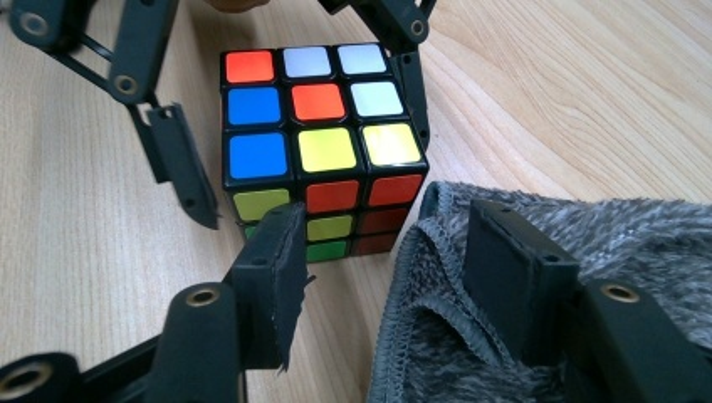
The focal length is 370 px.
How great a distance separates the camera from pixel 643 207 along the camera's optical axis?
0.091m

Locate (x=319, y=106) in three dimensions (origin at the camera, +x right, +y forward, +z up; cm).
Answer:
(-0.9, 9.4, 2.4)

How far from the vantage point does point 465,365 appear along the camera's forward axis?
9.3cm

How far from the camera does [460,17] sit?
0.238 metres

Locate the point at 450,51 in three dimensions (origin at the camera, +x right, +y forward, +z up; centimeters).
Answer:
(5.7, 21.9, 9.0)

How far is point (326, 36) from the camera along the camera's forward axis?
0.709 feet

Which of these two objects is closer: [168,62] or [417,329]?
[417,329]

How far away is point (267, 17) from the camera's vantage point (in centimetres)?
22.0

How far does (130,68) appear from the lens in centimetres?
9.7

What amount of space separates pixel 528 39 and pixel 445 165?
0.125 meters

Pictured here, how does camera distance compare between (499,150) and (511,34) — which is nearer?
(499,150)

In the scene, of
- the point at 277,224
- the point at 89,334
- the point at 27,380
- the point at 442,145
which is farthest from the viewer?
the point at 442,145

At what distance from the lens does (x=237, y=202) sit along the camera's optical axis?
8.4cm

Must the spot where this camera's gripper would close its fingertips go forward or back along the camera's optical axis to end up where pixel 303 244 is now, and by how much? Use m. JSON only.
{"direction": "back", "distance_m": 0.026}

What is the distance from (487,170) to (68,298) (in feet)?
0.587

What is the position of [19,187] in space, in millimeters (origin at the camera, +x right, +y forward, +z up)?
(-138, 148, 6)

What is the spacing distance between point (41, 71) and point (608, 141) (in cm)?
29.3

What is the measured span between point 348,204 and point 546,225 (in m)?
0.054

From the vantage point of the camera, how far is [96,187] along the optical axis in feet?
0.498

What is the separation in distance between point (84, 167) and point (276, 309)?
139mm

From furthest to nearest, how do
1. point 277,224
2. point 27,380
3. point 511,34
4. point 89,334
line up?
point 511,34
point 89,334
point 277,224
point 27,380

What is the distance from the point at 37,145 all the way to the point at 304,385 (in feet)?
0.507

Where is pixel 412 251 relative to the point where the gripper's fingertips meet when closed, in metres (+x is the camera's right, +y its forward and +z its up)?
(0.006, -0.015, -0.007)

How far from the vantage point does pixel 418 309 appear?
9.4 centimetres

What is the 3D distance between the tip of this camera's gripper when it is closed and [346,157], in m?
0.033

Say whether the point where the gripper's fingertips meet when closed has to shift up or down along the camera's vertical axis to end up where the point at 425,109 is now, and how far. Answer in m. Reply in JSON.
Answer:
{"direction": "up", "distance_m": 0.040}

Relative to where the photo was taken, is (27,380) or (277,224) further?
(277,224)
